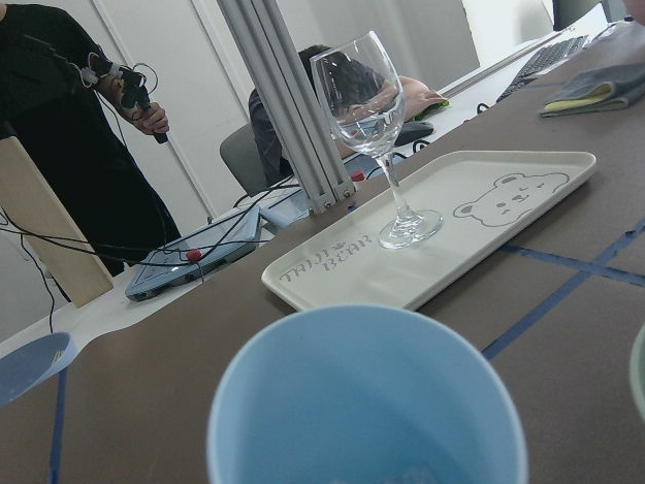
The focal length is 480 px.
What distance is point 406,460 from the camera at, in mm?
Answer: Estimated at 188 millimetres.
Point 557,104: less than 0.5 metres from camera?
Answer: No
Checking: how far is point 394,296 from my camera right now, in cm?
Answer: The depth is 40.5 centimetres.
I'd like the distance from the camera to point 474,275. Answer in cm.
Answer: It's 39.1 centimetres away.
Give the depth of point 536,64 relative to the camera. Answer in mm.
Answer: Roughly 1245 millimetres from the viewpoint.
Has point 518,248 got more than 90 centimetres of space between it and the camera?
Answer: No
